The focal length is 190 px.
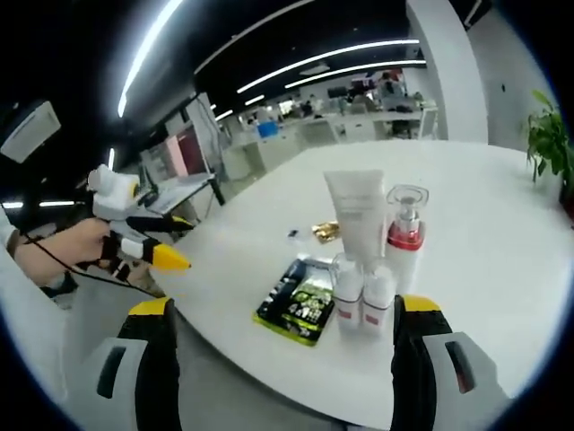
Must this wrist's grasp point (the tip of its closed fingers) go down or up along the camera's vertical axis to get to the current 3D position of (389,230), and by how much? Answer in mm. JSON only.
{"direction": "up", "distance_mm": 42}

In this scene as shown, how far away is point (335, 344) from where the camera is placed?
0.20 metres

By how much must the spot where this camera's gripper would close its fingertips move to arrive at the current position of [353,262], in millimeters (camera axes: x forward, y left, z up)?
(36, -53, 13)

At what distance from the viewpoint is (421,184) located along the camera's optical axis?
44.2 cm

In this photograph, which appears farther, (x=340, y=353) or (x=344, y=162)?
(x=344, y=162)

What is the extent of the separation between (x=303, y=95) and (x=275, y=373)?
5045 millimetres

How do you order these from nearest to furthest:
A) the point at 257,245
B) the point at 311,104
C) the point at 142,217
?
the point at 142,217, the point at 257,245, the point at 311,104

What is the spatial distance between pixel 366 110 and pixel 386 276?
4215mm

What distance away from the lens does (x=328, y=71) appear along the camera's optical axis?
343.6 centimetres

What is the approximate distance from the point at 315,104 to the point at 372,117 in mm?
2393

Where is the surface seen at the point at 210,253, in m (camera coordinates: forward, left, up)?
(0.480, 0.197, -0.100)

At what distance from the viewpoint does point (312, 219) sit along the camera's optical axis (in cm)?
47.2

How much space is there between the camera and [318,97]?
395.1 cm

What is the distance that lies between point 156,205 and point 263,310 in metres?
0.67

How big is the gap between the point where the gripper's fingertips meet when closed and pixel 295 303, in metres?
0.17

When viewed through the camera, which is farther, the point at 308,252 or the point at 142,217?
the point at 308,252

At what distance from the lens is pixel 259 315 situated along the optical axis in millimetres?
273

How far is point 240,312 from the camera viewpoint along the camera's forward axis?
29.0 cm

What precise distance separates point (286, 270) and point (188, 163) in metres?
0.68

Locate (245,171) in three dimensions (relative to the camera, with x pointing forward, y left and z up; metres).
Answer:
(3.752, 0.778, 0.907)

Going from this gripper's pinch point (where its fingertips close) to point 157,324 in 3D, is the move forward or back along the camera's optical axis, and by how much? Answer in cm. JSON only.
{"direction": "back", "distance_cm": 6.2}

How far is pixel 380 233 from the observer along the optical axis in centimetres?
17.8

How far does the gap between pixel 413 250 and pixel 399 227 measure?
0.03m

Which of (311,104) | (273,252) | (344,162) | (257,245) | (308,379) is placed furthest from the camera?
(311,104)

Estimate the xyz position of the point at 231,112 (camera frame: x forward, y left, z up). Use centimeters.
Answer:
(455.5, 142.4, 286.0)

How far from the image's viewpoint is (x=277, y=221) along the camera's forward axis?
1.706ft

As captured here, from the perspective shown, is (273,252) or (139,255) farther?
(273,252)
